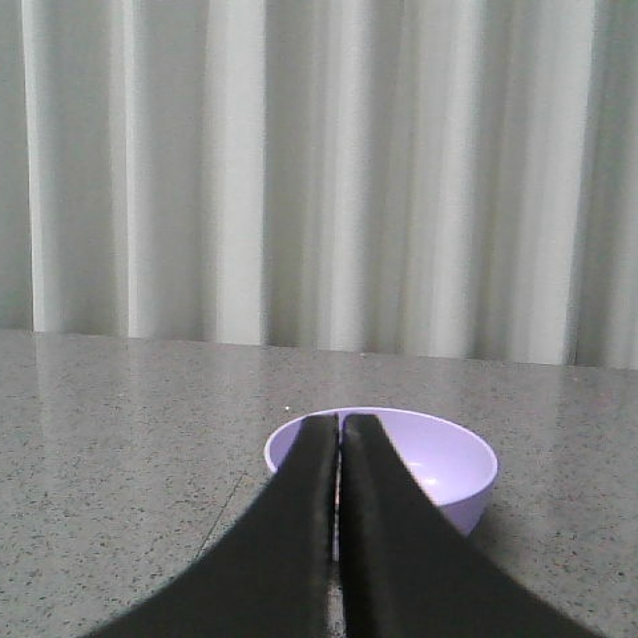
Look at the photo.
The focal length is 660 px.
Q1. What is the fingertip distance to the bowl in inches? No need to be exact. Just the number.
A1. 12

